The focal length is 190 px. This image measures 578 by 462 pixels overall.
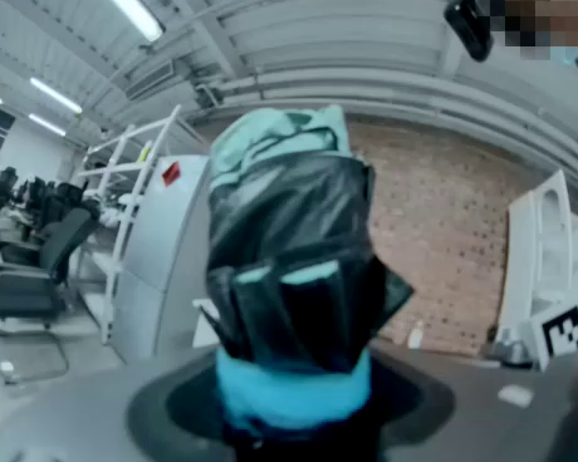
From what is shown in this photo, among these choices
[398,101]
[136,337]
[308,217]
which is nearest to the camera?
[308,217]

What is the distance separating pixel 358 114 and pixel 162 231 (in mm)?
1836

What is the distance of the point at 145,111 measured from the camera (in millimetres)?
2263

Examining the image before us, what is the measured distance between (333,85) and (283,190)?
182.1 centimetres

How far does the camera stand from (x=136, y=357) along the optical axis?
87.9 cm

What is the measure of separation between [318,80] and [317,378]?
1881mm

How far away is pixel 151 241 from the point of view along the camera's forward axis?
1.039 meters

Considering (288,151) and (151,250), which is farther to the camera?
(151,250)

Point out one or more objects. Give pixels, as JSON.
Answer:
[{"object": "umbrella", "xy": [293, 304]}]

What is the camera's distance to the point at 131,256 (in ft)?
3.531

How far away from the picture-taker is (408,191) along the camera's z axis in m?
1.248

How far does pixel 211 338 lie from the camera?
79.8cm

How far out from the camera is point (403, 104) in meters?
1.273

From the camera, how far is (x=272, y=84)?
5.068 feet

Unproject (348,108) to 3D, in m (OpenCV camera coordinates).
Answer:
(0.541, -1.141, 1.564)

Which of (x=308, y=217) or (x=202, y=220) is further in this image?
(x=202, y=220)

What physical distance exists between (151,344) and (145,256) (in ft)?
1.794

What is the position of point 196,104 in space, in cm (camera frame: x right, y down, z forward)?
(-113.8, -159.0, 202.2)
